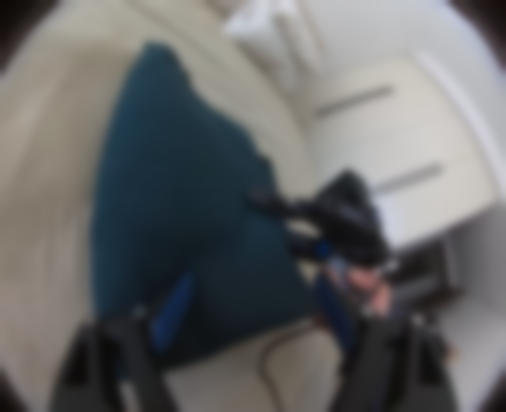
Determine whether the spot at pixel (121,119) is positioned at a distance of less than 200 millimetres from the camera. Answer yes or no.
Yes.

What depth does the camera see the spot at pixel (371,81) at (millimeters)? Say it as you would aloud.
One thousand four hundred seventy-eight millimetres.

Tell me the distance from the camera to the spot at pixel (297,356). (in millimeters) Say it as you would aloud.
Two hundred sixty-six millimetres.

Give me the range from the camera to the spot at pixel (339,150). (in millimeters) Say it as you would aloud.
One thousand six hundred seventy-three millimetres.

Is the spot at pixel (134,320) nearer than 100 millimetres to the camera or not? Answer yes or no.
Yes.

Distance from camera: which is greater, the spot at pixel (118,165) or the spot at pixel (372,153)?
The spot at pixel (372,153).

